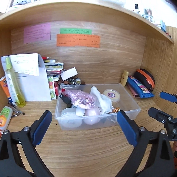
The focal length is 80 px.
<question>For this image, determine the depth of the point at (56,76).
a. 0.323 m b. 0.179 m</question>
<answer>a</answer>
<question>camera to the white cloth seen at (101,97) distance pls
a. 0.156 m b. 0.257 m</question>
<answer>b</answer>
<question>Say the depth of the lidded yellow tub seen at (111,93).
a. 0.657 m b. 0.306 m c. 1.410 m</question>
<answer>b</answer>
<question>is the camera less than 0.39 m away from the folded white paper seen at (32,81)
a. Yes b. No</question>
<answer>a</answer>
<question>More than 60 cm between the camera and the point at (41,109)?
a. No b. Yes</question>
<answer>a</answer>
